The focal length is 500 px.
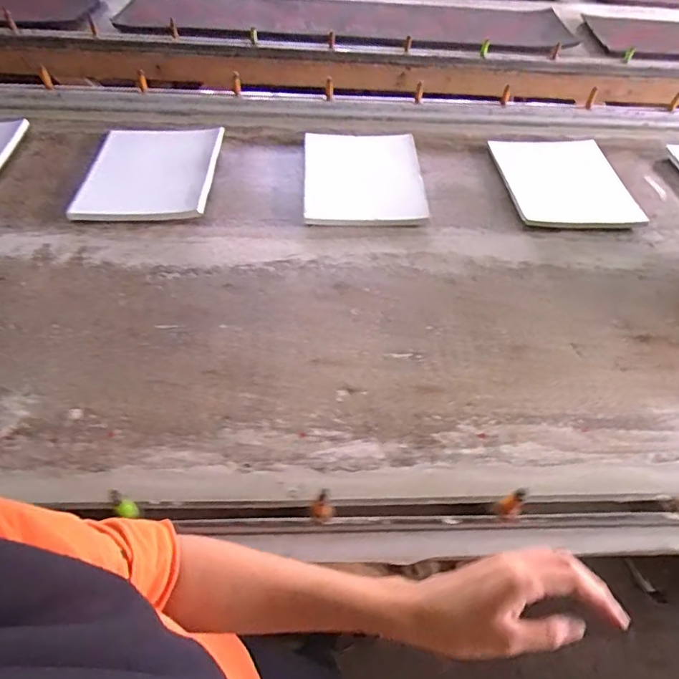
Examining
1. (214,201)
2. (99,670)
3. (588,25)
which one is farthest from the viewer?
(588,25)

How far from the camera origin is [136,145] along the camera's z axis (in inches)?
36.45

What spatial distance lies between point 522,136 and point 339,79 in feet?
1.997

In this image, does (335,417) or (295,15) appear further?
(295,15)

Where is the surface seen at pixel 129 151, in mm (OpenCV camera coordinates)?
(-382, -343, 911)

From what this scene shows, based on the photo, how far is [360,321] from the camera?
70.6 centimetres

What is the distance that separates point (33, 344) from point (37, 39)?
44.16 inches

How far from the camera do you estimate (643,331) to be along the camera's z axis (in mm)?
716

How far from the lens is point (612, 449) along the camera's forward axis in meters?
0.593

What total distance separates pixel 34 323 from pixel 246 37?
1039mm

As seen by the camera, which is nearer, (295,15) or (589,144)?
(589,144)

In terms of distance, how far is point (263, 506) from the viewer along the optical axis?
50.0 centimetres

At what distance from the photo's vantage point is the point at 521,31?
1675 millimetres

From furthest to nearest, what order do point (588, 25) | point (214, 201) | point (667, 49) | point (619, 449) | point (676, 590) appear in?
point (588, 25) > point (667, 49) > point (676, 590) > point (214, 201) > point (619, 449)

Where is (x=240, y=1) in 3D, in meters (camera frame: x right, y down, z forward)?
(-0.308, -1.050, 1.549)

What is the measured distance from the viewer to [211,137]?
93.1cm

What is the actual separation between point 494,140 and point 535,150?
3.43 inches

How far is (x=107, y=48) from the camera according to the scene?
130.2 cm

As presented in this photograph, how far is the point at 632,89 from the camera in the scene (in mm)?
1438

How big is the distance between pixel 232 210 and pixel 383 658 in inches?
42.48

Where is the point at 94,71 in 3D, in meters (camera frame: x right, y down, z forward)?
(-0.674, -0.738, 1.373)

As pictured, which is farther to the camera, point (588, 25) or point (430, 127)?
point (588, 25)

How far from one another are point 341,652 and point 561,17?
202.2 cm
